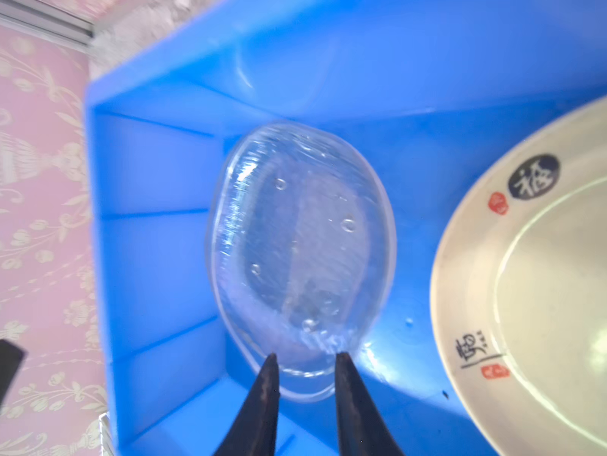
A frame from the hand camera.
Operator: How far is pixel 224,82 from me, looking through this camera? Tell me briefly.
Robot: Pixel 224,82 sits about 107 millimetres away.
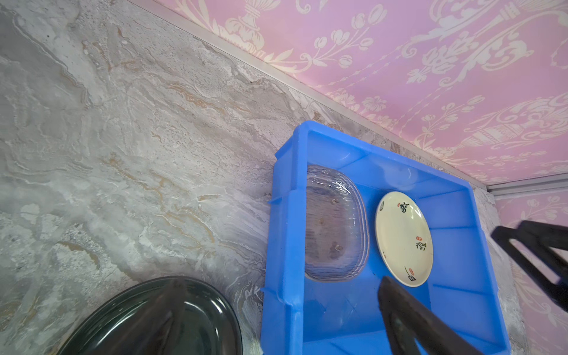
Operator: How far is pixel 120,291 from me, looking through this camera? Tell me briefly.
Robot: Pixel 120,291 sits about 188 millimetres away.
